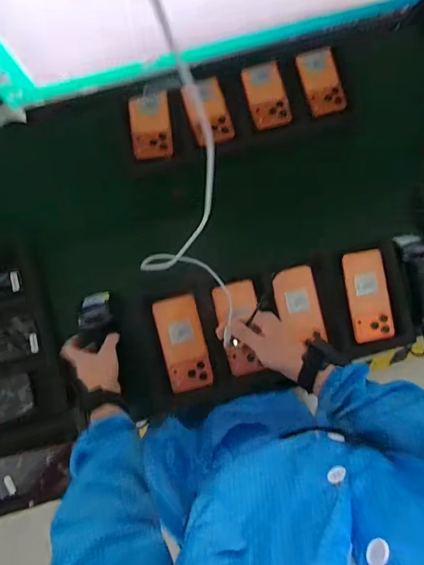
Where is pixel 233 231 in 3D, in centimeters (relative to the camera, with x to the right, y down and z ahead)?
(4.0, -9.6, 73.1)

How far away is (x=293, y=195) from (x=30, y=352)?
0.570 meters

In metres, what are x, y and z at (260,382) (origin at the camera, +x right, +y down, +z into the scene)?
(0.093, 0.193, 0.758)

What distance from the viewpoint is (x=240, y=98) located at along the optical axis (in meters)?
0.775

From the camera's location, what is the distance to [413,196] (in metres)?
0.824

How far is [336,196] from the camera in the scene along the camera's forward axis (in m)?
0.755

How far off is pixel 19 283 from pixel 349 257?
613 millimetres

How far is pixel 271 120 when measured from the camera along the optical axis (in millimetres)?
772

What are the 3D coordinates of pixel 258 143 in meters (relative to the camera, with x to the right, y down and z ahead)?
(0.091, -0.272, 0.769)

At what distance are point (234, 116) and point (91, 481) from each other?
26.18 inches

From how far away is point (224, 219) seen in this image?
0.732 metres

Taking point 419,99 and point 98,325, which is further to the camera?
point 419,99

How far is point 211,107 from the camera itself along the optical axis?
0.767 metres

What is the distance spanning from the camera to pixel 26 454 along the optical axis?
707 mm

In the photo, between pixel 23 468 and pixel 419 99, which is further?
pixel 419 99

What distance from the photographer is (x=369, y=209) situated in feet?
2.447

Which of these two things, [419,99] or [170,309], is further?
[419,99]

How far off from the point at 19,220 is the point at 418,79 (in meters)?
0.804

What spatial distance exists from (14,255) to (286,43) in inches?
24.56

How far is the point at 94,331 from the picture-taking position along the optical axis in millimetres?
685

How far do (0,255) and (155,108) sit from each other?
15.65 inches
